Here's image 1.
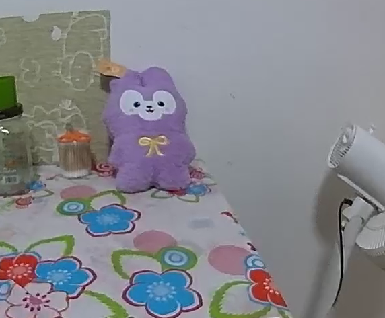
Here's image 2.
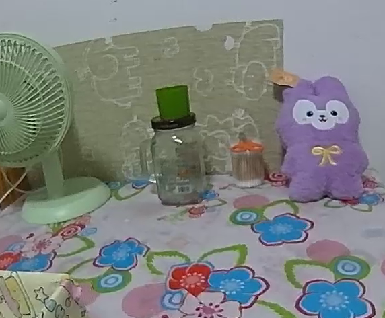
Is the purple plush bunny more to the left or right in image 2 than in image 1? right
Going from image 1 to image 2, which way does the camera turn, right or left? left
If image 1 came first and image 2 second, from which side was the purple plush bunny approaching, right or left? left
